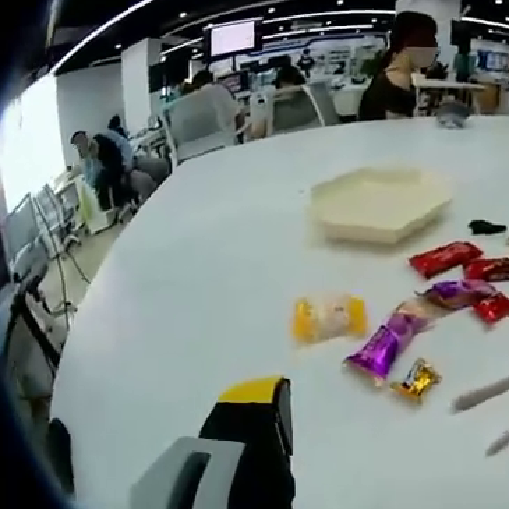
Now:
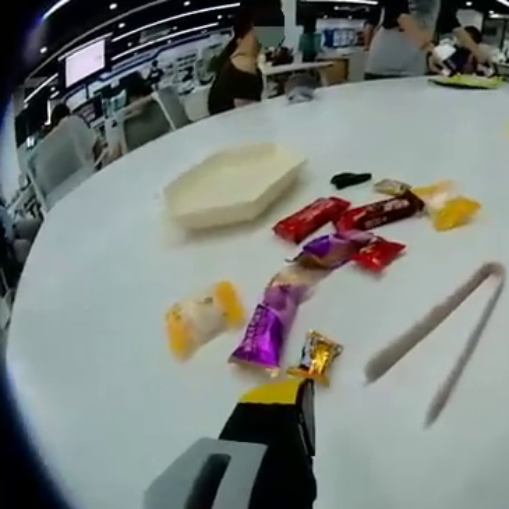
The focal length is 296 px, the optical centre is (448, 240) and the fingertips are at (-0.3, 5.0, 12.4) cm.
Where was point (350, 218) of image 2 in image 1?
[479, 268]
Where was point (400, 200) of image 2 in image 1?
out of view
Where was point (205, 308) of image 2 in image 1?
[334, 314]
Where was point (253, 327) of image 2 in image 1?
[373, 341]
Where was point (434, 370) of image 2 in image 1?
out of view
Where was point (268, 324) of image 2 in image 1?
[387, 343]
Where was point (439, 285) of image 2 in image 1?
out of view
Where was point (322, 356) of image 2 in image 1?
[424, 381]
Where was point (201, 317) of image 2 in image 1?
[328, 319]
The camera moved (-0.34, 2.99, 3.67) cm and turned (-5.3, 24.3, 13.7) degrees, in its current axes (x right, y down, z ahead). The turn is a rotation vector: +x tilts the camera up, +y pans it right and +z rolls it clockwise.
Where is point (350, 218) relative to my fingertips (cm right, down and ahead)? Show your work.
Same point in image 1: (479, 268)
Lens distortion: small
Without the rotation = (479, 268) rotated by (5.3, -24.3, -13.7) degrees = (354, 248)
Disparity in y = 248 - 218 = 30 px
Pixels from centre = 248 - 240 = 8 px
Depth = (focal length · move down - pixels from centre · move ahead) / disparity = (296 · 2.99 - 8 · 3.67) / 30 = (885.04 - 29.36) / 30 = 855.68 / 30 = 28.5 cm
Right of the camera ≈ -9.8 cm
Down from the camera ≈ -2.3 cm
Offset = (right, down, depth) - fingertips = (-9.8, -2.3, 28.5) - (-0.3, 5.0, 12.4) = (-9.5, -7.3, 16.1) cm
Between the fingers? no
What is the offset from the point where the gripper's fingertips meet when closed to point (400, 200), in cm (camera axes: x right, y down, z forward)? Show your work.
Same point in image 1: out of view, so can't triangulate
Depth ≈ 31.2 cm
Right of the camera ≈ -5.1 cm
Down from the camera ≈ -4.4 cm
Offset = (right, down, depth) - fingertips = (-5.1, -4.4, 31.2) - (-0.3, 5.0, 12.4) = (-4.8, -9.4, 18.8) cm
Between the fingers? no
